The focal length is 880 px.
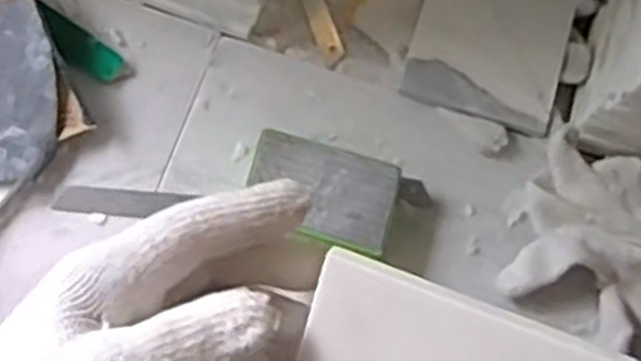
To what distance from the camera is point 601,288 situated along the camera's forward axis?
1.942 feet

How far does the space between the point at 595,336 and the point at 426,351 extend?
1.038ft

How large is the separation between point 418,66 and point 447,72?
19 millimetres

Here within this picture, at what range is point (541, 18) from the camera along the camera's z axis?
2.131 ft

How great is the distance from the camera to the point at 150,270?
1.018 ft

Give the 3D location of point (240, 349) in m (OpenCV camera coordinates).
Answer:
(-0.027, 0.057, 0.301)

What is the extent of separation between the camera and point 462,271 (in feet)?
1.95

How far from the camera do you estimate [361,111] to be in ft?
2.03

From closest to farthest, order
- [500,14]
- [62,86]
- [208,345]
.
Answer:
[208,345], [62,86], [500,14]

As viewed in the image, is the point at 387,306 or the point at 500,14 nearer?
the point at 387,306

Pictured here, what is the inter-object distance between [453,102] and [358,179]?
9.8 cm

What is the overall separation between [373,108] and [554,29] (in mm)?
143

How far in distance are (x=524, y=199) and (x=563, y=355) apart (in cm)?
32.6

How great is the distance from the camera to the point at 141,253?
310mm

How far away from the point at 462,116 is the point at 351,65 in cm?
8.6

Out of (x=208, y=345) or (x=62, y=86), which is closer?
(x=208, y=345)

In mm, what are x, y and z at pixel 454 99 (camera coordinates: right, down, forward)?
(90, -56, 620)

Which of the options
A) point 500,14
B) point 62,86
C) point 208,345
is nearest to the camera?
point 208,345

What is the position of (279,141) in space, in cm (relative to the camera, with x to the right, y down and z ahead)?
(-2.7, -2.6, 57.8)

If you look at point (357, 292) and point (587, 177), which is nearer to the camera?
point (357, 292)

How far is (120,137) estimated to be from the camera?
59.7 centimetres

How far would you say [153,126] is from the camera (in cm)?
60.3

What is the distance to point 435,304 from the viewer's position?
30.3 centimetres
